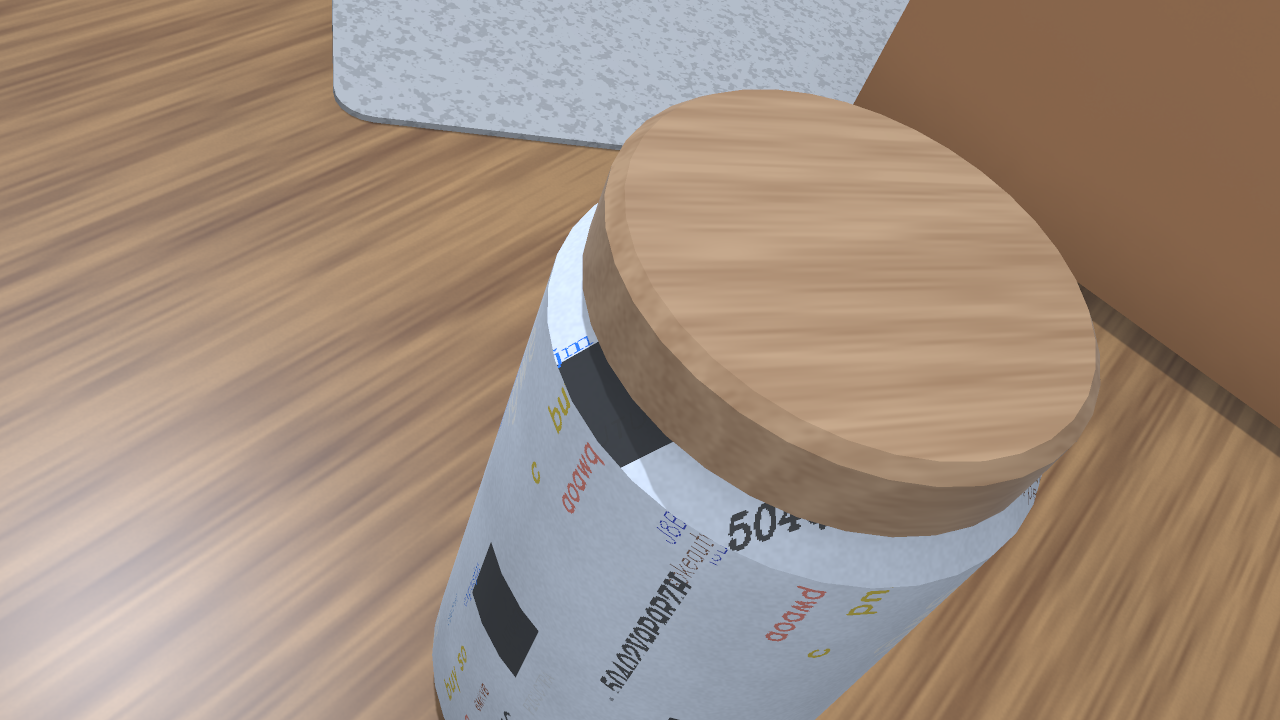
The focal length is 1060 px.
| straight-line distance the surface at [751, 418] to the jar at pixel [760, 421] | 1 millimeter |
| straight-line distance the surface at [528, 372] to the surface at [1024, 130] | 269 millimeters |
| straight-line distance the surface at [1134, 13] to the surface at [432, 642] | 273 millimeters |
| straight-line distance the surface at [706, 633] to the surface at [449, 594] | 78 millimeters |
